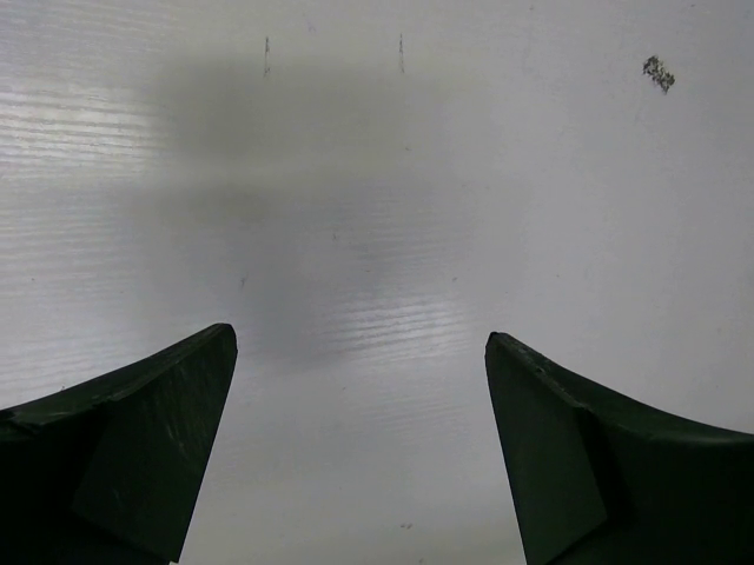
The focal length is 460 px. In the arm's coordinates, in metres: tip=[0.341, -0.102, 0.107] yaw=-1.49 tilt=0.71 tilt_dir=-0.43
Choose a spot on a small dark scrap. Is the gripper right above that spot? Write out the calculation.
Small dark scrap: at (655, 70)
Going straight down, the gripper lands at: (293, 271)
Error right in the image ~ 0.225 m
Error up in the image ~ 0.108 m
Image right, in the arm's axes = (cos(yaw), sin(yaw)) = (cos(-1.49), sin(-1.49)) = (0.081, -0.997)
Image up, in the arm's axes = (-sin(yaw), cos(yaw)) = (0.997, 0.081)
Move = error right * image right + error up * image up = 0.225 * (0.081, -0.997) + 0.108 * (0.997, 0.081) = (0.126, -0.216) m
New position = tip + move = (0.341, -0.102) + (0.126, -0.216) = (0.467, -0.318) m
Length of the move = sqrt(0.126**2 + (-0.216)**2) = 0.250 m
Lined up (within 0.02 m)? 0.250 >= 0.02, so no
